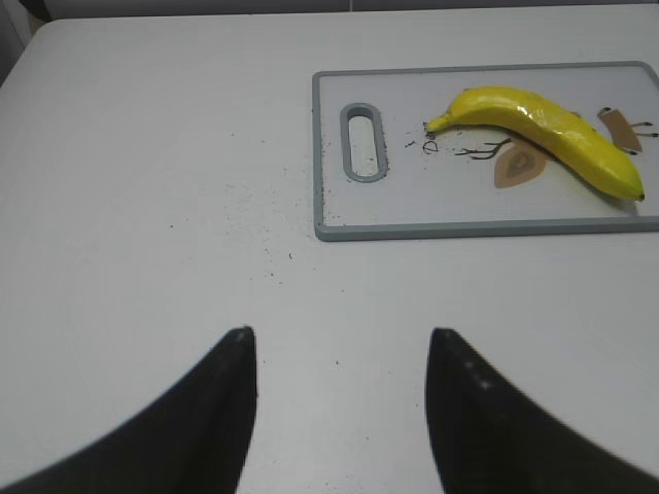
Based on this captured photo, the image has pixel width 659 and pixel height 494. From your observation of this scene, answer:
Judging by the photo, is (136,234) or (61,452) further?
(136,234)

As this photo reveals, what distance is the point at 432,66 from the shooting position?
55.6cm

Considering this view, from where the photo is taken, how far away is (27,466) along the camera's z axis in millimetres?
314

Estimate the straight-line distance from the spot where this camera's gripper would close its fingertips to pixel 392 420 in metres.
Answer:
0.22

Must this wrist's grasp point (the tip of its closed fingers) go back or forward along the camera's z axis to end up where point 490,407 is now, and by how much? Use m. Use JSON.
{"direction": "back", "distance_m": 0.037}

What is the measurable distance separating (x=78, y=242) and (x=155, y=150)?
11.8cm

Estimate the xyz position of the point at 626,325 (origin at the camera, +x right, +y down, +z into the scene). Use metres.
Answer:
(0.205, 0.065, 0.354)

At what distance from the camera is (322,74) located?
55.2 centimetres

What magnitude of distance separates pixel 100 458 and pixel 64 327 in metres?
0.35

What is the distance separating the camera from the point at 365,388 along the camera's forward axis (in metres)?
0.34

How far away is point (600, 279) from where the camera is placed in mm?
379

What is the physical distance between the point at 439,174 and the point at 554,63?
0.696 ft

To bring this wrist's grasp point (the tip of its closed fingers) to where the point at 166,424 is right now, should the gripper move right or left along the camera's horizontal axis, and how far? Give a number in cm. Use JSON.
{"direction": "left", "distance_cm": 2.7}

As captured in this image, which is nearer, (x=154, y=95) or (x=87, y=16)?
(x=154, y=95)

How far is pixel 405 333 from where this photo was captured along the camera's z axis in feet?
1.18

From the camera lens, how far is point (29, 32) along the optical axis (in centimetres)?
66.4

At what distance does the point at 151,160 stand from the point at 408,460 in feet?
1.15

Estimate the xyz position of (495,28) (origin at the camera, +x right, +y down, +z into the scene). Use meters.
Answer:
(0.191, -0.239, 0.595)

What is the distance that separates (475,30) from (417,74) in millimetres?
113

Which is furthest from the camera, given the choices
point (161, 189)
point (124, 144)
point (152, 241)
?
point (124, 144)

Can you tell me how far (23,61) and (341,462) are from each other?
0.59 m

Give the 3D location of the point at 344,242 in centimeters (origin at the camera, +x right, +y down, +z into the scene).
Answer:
(1.0, 0.8, 41.3)

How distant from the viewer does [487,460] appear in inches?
3.10

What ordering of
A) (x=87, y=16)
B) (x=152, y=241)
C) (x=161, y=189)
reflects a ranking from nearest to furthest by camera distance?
(x=152, y=241) < (x=161, y=189) < (x=87, y=16)

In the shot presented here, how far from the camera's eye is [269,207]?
0.44 meters

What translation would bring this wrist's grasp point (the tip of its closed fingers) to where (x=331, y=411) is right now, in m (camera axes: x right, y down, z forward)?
(-0.003, 0.083, 0.207)

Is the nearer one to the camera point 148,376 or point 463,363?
point 463,363
